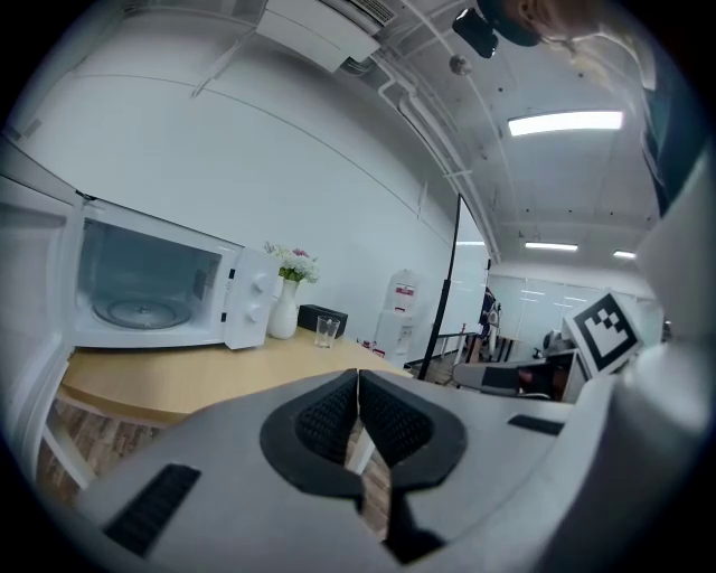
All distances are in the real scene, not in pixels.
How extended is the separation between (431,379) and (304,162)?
9.434ft

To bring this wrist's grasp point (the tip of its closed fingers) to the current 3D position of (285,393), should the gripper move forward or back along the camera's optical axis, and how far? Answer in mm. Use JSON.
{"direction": "back", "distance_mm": 38}

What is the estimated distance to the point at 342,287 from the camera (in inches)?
59.68

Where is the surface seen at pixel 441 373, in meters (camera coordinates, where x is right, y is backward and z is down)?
(1.352, -2.384, 1.409)

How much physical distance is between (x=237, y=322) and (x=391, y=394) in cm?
39.8

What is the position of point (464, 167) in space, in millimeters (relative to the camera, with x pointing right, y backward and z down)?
(1371, -1679, -1519)

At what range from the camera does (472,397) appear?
2.48 inches

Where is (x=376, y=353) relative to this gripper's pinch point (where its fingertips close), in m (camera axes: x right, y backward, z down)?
(0.150, -1.230, 0.504)

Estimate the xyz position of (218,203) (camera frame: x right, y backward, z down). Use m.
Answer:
(-0.889, -0.839, -0.533)

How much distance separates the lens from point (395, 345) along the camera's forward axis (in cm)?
166.7

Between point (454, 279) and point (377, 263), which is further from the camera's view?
point (377, 263)

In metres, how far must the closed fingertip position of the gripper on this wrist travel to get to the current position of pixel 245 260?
0.362

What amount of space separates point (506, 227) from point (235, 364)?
5858mm

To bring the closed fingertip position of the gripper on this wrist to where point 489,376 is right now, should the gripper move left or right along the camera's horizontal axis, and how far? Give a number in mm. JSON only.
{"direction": "right", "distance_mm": 103}

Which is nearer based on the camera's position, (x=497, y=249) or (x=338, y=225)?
(x=338, y=225)

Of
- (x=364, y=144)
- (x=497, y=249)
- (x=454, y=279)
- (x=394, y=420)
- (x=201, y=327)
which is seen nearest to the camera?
(x=394, y=420)

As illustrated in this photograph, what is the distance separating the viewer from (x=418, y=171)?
2.123 metres

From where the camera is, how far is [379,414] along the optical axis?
0.080 meters

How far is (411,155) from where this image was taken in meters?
1.998

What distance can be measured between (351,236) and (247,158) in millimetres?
1051

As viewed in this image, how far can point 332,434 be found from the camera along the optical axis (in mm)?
72

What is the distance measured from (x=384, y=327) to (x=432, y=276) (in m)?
1.327

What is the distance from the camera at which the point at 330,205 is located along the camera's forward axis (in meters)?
1.351

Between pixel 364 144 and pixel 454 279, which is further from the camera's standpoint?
pixel 364 144

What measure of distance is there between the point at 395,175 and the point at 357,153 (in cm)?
58.9

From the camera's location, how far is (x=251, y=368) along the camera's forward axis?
1.028 ft

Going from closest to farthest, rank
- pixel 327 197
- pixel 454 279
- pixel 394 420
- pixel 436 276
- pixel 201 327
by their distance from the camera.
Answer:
pixel 394 420, pixel 201 327, pixel 454 279, pixel 327 197, pixel 436 276
